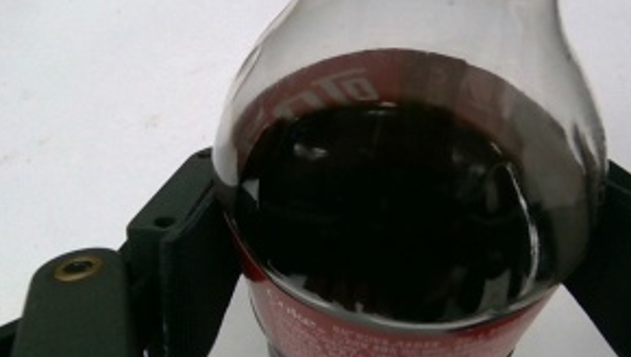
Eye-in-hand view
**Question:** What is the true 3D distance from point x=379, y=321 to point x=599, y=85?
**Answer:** 0.295 m.

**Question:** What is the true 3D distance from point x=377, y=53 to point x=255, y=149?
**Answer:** 0.024 m.

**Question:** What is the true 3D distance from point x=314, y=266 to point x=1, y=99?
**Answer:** 0.296 m.

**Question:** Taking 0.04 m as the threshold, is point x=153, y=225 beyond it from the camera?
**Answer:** Yes.

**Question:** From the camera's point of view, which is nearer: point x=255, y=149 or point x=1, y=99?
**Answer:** Point x=255, y=149.

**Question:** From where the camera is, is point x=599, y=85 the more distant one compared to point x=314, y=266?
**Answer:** Yes.

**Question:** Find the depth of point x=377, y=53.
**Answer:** 0.061 m.

